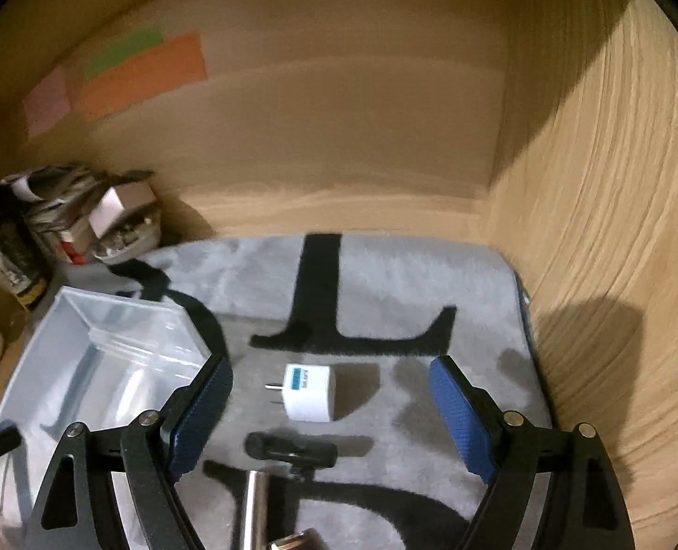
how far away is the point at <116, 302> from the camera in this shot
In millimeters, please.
164

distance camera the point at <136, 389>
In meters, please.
0.189

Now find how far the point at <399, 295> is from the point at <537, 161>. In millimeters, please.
180

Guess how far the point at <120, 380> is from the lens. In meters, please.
0.193

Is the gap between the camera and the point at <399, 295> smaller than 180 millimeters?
no

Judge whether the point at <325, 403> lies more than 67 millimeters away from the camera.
yes

